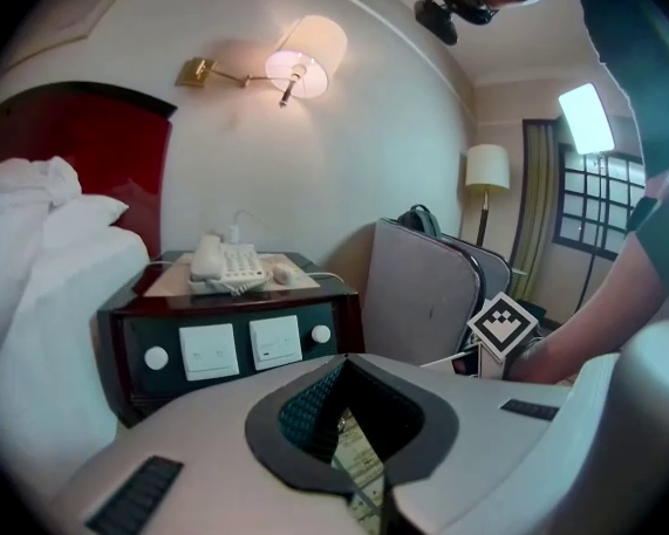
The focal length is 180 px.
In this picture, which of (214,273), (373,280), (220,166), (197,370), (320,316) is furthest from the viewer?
(373,280)

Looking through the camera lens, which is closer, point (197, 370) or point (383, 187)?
point (197, 370)

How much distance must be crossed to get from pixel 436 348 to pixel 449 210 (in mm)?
1405

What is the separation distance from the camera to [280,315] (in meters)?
0.32

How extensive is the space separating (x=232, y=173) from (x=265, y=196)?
149 mm

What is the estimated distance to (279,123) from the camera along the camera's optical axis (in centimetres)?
57.9

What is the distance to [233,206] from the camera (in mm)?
599

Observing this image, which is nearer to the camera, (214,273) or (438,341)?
(214,273)

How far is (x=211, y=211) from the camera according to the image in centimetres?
56.2

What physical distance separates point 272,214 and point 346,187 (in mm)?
381

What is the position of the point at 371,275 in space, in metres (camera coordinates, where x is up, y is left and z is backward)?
(-0.041, -0.184, -0.862)

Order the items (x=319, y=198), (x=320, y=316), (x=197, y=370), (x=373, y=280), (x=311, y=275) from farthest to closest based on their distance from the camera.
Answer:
(x=373, y=280), (x=319, y=198), (x=311, y=275), (x=320, y=316), (x=197, y=370)

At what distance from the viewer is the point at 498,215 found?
4.561 ft

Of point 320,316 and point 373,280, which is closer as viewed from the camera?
point 320,316

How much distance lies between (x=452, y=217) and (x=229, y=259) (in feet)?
6.09

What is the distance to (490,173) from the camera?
1.09 metres

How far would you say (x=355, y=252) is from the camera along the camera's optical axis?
96.4cm

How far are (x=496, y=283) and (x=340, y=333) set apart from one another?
3.271 feet

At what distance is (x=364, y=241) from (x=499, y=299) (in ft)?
2.72

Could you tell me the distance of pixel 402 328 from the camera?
67.5 centimetres

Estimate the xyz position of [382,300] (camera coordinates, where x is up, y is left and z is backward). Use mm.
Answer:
(-152, -219, -789)

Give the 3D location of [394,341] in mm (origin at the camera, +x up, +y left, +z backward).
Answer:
(-323, -257, -715)

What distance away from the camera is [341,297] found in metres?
0.39
